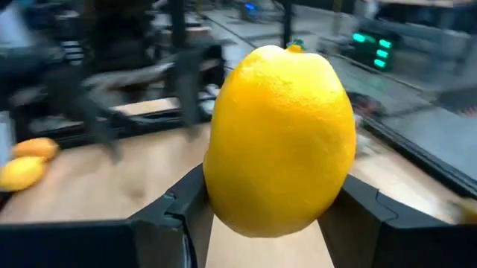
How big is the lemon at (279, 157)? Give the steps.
Real span ≈ 6.4 cm
Edges: (264, 236), (300, 49)
Span in the image = √((300 − 264)² + (236 − 49)²) = 190 px
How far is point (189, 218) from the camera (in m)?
0.066
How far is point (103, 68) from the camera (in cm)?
20.8
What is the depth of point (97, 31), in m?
0.201
